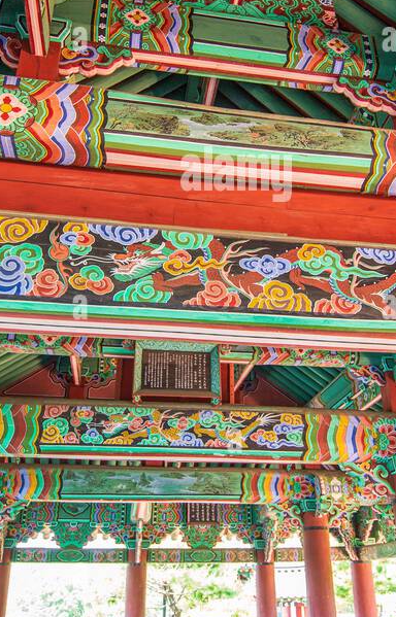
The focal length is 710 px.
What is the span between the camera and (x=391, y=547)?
20.3 meters

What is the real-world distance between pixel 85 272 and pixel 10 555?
17.5 metres

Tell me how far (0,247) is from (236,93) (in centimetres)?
388

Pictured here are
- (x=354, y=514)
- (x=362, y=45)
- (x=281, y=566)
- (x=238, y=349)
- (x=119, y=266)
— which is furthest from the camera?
(x=281, y=566)

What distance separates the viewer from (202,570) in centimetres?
3487

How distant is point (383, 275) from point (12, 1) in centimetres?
339

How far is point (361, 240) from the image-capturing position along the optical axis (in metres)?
5.13

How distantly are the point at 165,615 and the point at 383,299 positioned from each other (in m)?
31.8

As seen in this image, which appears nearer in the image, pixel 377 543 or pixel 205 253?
pixel 205 253

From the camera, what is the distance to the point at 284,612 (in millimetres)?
32859

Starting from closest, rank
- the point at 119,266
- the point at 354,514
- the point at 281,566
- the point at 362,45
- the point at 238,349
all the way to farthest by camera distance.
1. the point at 119,266
2. the point at 362,45
3. the point at 238,349
4. the point at 354,514
5. the point at 281,566

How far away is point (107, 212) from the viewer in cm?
494

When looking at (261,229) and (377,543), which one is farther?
(377,543)

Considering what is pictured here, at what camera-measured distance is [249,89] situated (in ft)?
23.6

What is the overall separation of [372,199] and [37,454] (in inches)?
256

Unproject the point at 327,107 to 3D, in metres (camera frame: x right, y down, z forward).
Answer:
(1.31, -2.04, 6.90)

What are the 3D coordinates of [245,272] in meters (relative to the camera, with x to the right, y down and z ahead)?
(0.33, -0.26, 4.75)

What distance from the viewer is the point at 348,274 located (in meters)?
4.88

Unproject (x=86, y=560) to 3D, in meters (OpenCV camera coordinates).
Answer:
(-3.09, 6.97, 21.12)

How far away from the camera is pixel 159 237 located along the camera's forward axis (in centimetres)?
471

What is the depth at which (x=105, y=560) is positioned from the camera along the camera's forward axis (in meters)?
21.5

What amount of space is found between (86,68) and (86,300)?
6.17 ft

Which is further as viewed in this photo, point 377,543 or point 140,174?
point 377,543
